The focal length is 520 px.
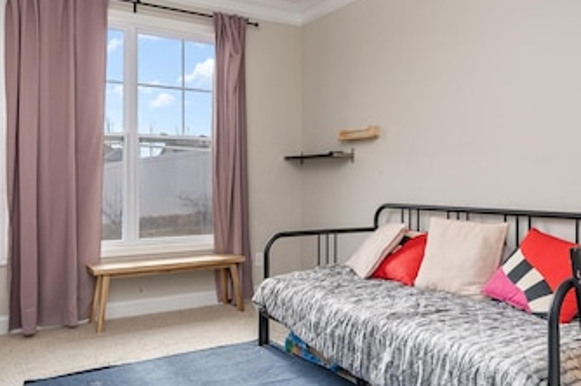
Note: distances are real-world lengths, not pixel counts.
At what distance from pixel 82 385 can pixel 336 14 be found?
333 cm

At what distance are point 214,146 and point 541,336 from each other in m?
2.94

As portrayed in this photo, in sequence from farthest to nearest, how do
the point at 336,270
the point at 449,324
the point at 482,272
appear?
1. the point at 336,270
2. the point at 482,272
3. the point at 449,324

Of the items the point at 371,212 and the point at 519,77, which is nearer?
the point at 519,77

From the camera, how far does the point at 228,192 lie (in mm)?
4353

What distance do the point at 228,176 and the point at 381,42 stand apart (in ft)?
5.32

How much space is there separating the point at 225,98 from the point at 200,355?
7.02 feet

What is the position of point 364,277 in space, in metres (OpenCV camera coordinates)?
(0.45, 0.52, 3.22)

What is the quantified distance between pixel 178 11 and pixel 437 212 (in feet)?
8.43

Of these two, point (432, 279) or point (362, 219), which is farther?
point (362, 219)

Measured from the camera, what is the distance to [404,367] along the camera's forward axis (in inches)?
86.2

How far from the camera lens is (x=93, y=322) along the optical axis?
12.4 ft

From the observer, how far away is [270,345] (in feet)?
10.9

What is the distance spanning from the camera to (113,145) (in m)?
4.00

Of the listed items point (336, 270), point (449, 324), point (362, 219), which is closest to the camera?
point (449, 324)

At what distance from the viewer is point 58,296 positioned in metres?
3.67

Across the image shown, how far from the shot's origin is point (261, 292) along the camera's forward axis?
3.23 metres

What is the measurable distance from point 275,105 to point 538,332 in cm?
312

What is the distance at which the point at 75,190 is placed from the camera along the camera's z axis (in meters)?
3.67

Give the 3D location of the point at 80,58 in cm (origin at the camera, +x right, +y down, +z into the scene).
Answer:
(-150, -97, 371)

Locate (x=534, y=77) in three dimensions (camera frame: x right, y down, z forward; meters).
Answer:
(1.33, -0.63, 2.82)

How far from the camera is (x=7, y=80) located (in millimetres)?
3473
